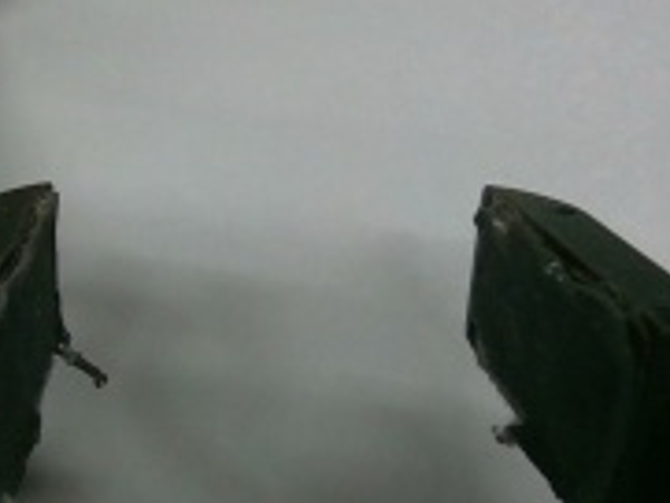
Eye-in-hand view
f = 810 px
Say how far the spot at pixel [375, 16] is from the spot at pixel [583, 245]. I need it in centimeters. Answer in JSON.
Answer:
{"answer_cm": 10}
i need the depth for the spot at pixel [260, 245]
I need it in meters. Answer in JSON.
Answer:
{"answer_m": 0.14}
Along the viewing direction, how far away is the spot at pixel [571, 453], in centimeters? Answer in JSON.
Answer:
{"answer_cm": 9}
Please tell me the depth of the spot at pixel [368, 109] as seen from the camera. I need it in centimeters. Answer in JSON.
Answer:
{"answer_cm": 16}
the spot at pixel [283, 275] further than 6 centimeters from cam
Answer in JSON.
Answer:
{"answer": true}
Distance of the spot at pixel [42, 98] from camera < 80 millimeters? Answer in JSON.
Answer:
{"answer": false}
